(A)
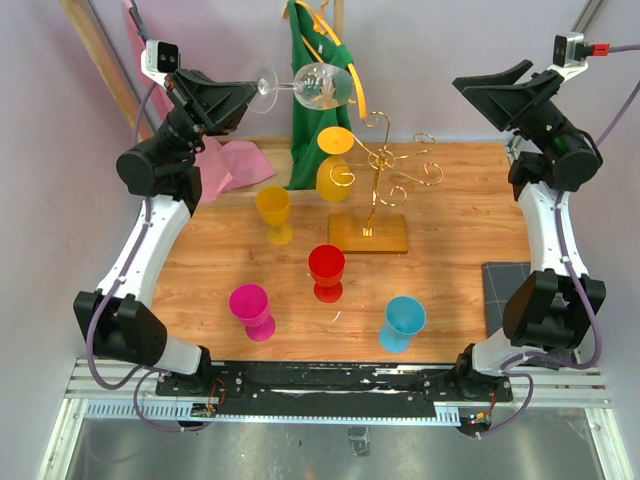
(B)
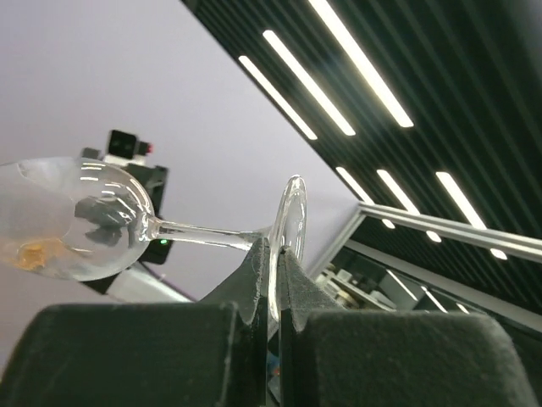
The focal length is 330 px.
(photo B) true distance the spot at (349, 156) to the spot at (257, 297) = 374.7 centimeters
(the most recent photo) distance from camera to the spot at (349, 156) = 369.3 centimeters
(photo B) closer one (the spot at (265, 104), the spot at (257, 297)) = The spot at (257, 297)
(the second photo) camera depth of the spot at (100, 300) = 80.1 centimeters
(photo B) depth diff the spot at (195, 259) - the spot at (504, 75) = -78.5 centimeters
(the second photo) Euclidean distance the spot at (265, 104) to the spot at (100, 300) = 64.4 centimeters
